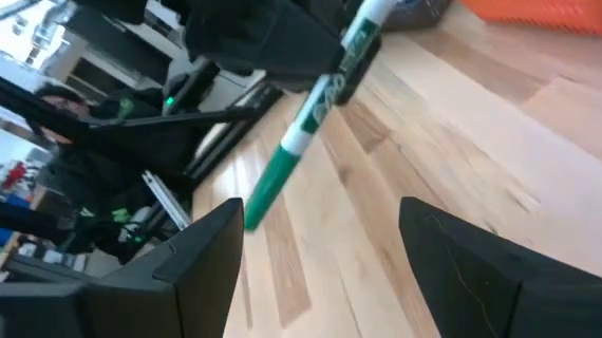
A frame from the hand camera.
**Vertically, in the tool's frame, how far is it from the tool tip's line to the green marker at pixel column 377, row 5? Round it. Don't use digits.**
Up by six centimetres.

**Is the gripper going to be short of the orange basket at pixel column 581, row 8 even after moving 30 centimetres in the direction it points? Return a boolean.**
False

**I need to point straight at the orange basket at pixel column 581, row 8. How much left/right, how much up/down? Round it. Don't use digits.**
Right by twenty centimetres, up by six centimetres.

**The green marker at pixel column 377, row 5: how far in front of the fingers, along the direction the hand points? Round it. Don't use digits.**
Four centimetres.

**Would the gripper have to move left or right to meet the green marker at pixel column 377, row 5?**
Right.

